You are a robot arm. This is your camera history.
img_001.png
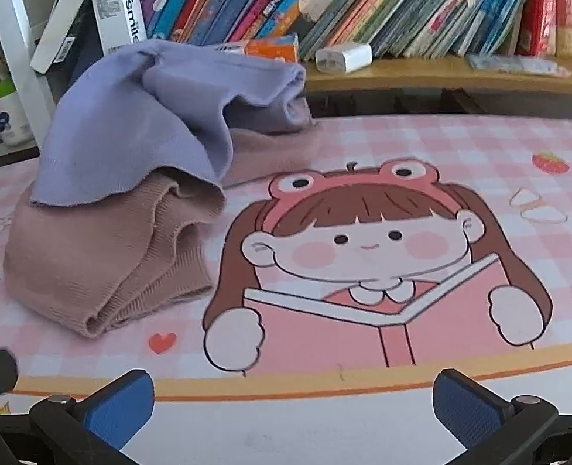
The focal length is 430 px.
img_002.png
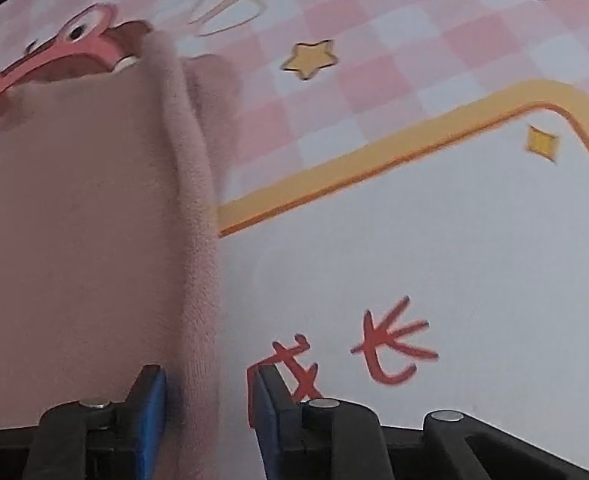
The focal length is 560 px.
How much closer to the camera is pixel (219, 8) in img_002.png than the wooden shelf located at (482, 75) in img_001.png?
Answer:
152mm
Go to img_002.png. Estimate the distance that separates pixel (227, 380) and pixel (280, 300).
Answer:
approximately 33mm
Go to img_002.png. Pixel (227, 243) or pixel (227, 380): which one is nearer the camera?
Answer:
pixel (227, 380)
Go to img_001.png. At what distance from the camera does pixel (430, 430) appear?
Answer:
approximately 175mm
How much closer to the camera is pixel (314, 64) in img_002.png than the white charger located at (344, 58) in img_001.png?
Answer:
204mm
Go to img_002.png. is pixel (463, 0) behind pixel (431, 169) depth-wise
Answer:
yes
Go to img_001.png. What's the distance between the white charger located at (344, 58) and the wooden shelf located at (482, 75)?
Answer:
approximately 160mm
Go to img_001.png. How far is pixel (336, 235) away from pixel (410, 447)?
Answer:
approximately 159mm
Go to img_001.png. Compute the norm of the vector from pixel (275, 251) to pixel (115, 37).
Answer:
approximately 351mm
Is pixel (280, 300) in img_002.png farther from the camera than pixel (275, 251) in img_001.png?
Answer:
no
